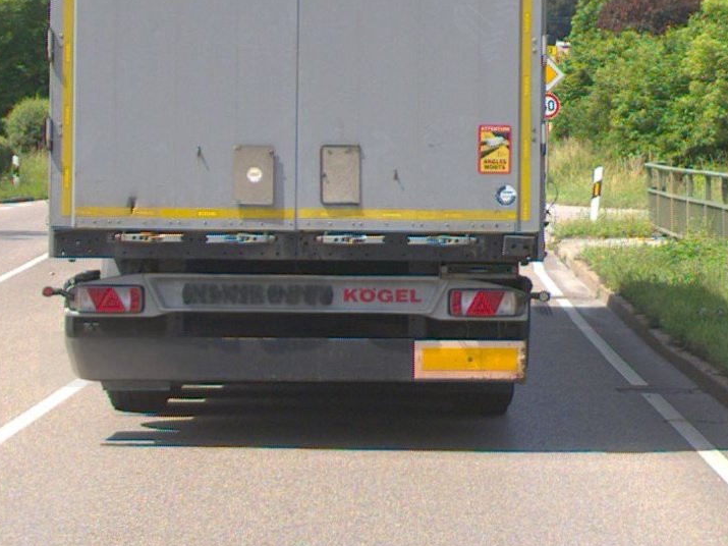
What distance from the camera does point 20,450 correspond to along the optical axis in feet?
58.1

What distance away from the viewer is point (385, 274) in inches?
823

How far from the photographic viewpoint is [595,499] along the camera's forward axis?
15757mm

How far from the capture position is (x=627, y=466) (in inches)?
679

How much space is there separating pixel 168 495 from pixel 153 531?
1281 mm

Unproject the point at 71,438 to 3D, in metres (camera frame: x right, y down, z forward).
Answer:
(-1.53, 0.86, 18.35)

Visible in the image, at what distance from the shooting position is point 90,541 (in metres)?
13.8

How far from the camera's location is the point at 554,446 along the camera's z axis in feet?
59.2

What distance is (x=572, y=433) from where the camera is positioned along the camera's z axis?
62.6 ft

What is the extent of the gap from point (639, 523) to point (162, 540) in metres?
2.16

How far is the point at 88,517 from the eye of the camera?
14612mm

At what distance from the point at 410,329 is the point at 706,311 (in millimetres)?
10017

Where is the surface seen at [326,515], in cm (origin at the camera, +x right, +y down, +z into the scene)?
(-16, 102, 1478)

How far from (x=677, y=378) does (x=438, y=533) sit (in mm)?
10111

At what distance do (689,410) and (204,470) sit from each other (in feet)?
16.7

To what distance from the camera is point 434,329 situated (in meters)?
18.3

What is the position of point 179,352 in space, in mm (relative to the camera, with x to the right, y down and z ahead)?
(-918, 394, 17464)
